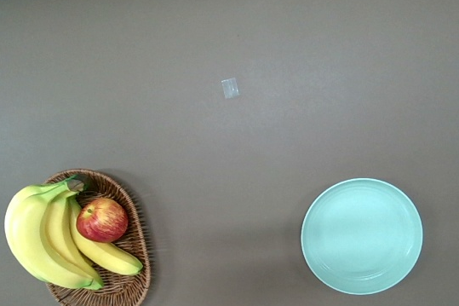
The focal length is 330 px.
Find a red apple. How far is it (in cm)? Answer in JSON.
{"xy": [101, 221], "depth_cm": 52.4}
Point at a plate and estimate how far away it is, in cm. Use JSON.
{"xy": [363, 227], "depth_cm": 55.9}
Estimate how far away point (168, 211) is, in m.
0.589
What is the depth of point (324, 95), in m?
0.536
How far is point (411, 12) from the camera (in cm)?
50.6
